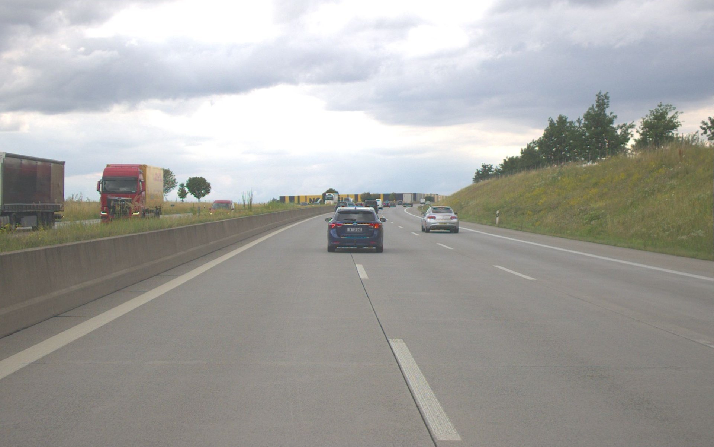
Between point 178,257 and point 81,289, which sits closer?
point 81,289

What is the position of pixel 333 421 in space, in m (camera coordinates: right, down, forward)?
(-0.15, 1.42, 9.00)

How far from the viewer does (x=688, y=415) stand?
9397mm

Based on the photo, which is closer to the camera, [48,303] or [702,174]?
[48,303]

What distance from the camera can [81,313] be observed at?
17452 mm

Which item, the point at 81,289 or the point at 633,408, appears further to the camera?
the point at 81,289

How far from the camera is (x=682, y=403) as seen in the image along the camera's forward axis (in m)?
9.94

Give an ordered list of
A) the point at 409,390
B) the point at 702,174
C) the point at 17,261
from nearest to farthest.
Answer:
the point at 409,390, the point at 17,261, the point at 702,174

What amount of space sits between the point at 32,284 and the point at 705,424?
9.19 meters

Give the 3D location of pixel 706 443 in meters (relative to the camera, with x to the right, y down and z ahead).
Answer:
(2.32, 1.46, 8.39)

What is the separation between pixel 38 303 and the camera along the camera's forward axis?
15.6m

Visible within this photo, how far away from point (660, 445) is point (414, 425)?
5.58ft

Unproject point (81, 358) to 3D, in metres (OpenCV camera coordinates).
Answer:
(-2.64, 1.34, 12.34)

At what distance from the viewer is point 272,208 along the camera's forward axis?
228 feet

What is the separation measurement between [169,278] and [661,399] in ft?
52.6

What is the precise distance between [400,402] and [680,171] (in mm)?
66485

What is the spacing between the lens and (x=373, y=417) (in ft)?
30.3

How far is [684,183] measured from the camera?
6986 centimetres

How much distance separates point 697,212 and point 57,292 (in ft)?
140

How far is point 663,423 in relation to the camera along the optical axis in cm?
896

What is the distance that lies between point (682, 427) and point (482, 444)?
1.67 m

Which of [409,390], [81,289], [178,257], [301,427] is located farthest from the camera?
[178,257]

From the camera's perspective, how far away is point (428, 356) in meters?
12.9
